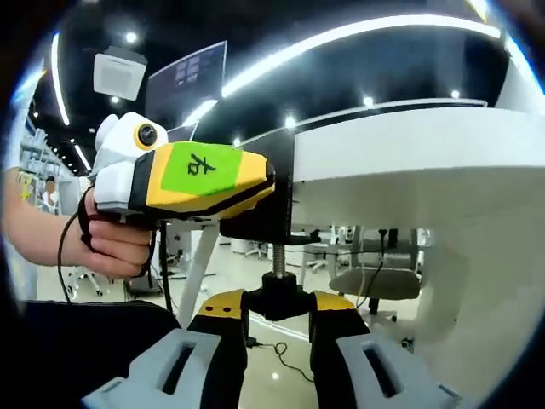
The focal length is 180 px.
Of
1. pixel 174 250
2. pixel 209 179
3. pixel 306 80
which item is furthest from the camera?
pixel 306 80

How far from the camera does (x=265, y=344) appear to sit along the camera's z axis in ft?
2.57

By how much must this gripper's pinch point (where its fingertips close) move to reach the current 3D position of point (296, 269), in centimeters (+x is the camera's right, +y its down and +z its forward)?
(22.9, 90.5, 242.2)

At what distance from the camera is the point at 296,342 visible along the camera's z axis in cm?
81.8

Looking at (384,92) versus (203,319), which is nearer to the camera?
(203,319)

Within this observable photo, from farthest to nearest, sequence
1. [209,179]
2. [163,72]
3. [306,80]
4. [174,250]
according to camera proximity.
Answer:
[306,80], [174,250], [163,72], [209,179]

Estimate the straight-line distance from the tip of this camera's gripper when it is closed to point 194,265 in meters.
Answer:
0.53

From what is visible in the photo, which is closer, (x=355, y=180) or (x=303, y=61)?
(x=355, y=180)

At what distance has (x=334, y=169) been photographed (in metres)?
0.06

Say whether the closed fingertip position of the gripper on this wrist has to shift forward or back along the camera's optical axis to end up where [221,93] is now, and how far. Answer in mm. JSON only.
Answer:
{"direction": "forward", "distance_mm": 544}

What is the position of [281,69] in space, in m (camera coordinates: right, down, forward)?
(0.013, -2.021, 2.127)

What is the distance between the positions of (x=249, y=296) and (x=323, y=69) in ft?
9.52

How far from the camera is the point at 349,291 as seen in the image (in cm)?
78.7

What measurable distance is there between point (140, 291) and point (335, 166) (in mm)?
1729

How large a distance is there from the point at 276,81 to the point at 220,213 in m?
3.03

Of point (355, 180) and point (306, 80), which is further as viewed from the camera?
point (306, 80)

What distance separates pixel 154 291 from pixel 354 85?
3.66 metres

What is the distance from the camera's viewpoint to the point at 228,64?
1.97 metres

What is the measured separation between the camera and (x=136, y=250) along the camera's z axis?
4.30 inches

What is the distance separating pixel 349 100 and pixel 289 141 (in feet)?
10.73

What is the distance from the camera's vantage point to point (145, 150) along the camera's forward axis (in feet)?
0.36

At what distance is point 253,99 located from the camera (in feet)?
9.19

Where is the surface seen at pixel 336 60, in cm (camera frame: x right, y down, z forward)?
(79.2, -203.2, 184.0)

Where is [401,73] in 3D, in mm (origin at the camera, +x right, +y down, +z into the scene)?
(1817, -1974, 1682)

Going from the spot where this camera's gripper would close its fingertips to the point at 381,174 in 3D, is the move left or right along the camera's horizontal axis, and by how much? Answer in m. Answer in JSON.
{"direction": "right", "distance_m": 0.023}

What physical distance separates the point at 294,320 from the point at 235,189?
1342mm

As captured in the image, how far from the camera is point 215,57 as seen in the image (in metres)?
0.61
